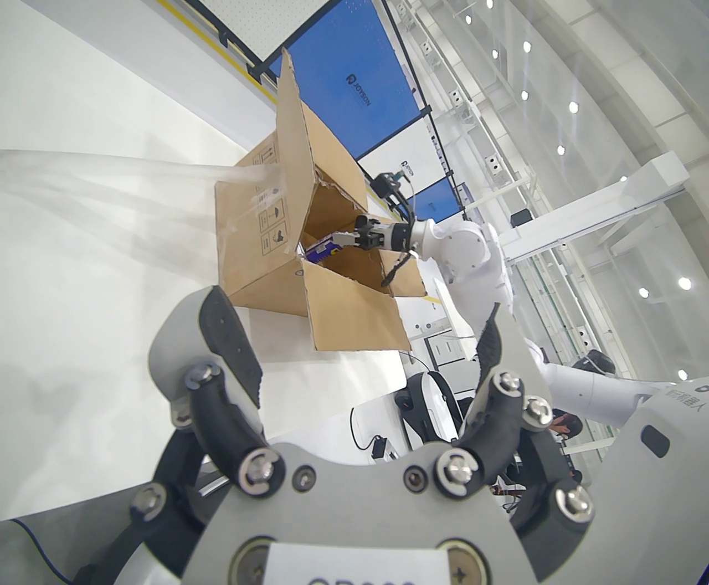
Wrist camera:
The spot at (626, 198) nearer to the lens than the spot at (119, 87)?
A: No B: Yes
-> A
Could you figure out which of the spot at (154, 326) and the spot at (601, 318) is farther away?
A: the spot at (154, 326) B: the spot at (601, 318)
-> B
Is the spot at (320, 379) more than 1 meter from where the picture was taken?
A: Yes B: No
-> B
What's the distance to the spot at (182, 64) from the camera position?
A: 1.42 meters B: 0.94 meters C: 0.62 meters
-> A
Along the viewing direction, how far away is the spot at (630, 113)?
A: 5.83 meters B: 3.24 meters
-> A
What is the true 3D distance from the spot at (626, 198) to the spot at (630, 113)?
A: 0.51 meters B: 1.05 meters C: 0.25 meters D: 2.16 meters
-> D
